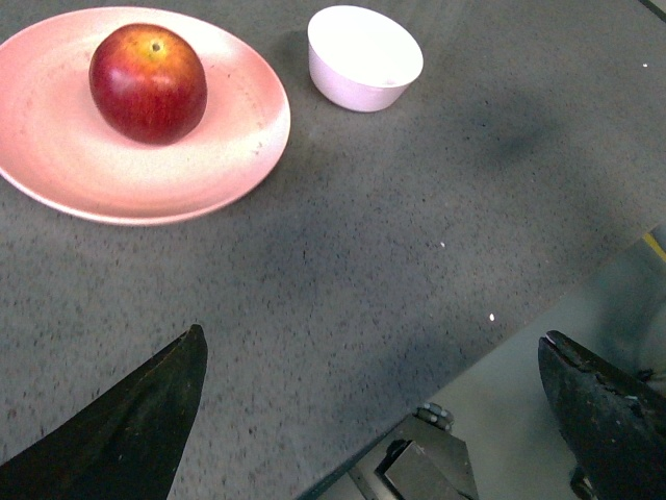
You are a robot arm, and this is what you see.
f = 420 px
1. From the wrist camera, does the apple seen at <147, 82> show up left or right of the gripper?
Left
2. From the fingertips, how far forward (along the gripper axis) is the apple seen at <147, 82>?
About 215 millimeters
